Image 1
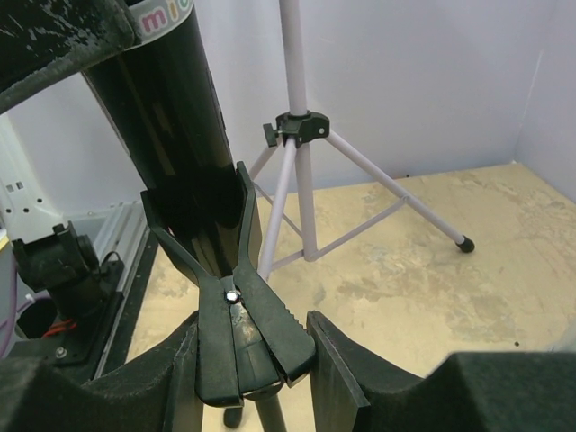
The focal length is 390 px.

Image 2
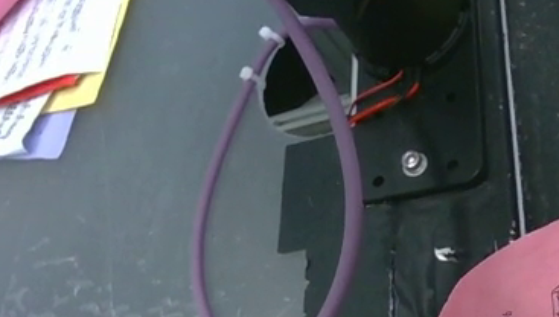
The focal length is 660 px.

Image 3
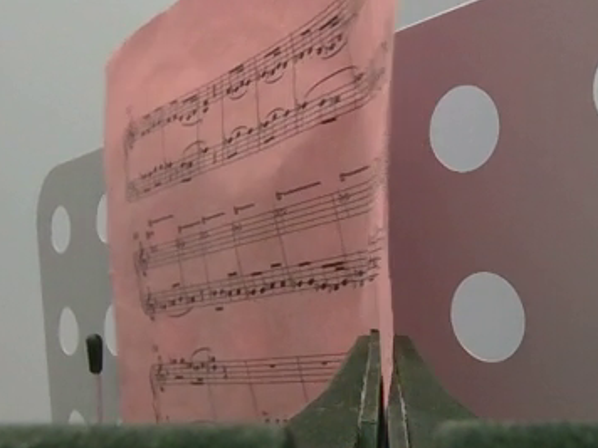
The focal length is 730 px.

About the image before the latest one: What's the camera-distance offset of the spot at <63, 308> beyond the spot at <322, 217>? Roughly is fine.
Approximately 0.08 m.
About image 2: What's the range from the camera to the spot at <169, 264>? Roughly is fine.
Approximately 0.40 m.
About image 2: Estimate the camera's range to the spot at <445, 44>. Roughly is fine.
Approximately 0.34 m.
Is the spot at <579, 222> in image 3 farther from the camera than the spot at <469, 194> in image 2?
No.
